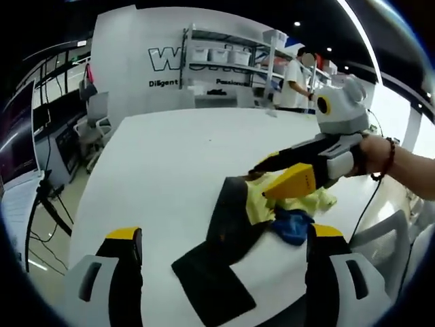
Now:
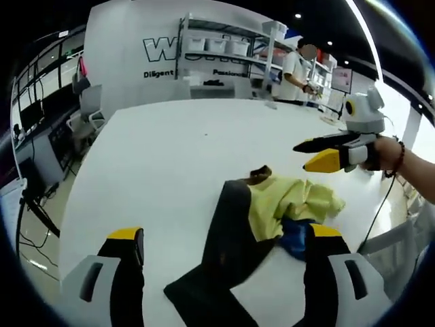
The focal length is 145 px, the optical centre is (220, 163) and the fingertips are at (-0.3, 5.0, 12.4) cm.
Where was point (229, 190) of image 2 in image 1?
[229, 185]
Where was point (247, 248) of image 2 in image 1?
[244, 232]
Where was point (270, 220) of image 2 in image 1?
[264, 208]
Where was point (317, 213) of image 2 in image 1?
[307, 205]
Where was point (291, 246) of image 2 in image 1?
[283, 231]
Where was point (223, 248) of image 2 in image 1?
[223, 232]
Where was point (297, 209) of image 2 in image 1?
[287, 200]
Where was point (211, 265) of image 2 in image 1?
[213, 245]
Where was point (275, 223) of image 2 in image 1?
[268, 211]
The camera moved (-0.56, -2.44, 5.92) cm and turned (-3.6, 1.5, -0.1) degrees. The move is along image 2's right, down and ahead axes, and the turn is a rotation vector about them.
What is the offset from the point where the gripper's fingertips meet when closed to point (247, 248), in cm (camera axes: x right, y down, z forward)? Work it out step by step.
Same point in image 1: (244, 232)
Lens distortion: too large to triangulate
Depth by eye ≈ 20.6 cm
Right of the camera ≈ 4.3 cm
Down from the camera ≈ 14.0 cm
From the fingertips = (right, down, depth) - fingertips = (4.3, 14.0, 20.6) - (-0.3, 5.0, 12.4) = (4.6, 9.0, 8.2) cm
Between the fingers? no
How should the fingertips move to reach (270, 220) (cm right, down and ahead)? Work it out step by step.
Same point in image 1: (264, 208)
Lens distortion: too large to triangulate
Depth by eye ≈ 22.9 cm
Right of the camera ≈ 8.8 cm
Down from the camera ≈ 10.0 cm
From the fingertips = (right, down, depth) - fingertips = (8.8, 10.0, 22.9) - (-0.3, 5.0, 12.4) = (9.1, 5.0, 10.5) cm
Between the fingers? no
